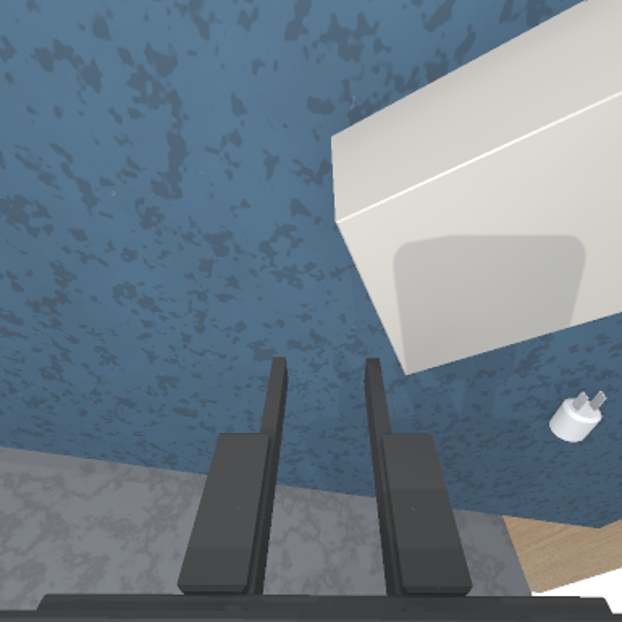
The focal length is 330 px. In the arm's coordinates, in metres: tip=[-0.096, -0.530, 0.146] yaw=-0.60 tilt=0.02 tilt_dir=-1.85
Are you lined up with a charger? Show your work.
Charger: pixel (577, 417)
Where the gripper would land: (325, 280)
Error right in the image ≈ 0.187 m
Error up in the image ≈ -0.103 m
Image right, in the arm's axes = (cos(yaw), sin(yaw)) = (cos(-0.60), sin(-0.60)) = (0.825, -0.565)
Image up, in the arm's axes = (-sin(yaw), cos(yaw)) = (0.565, 0.825)
Move = error right · image right + error up · image up = 0.187 · (0.825, -0.565) + (-0.103) · (0.565, 0.825) = (0.096, -0.191) m
Target = tip + move = (-0.096, -0.530) + (0.096, -0.191) = (0.000, -0.721) m
Distance to move = √(0.096² + (-0.191)²) = 0.214 m
Lined up (within 0.02 m)? 0.214 ≥ 0.02, so no
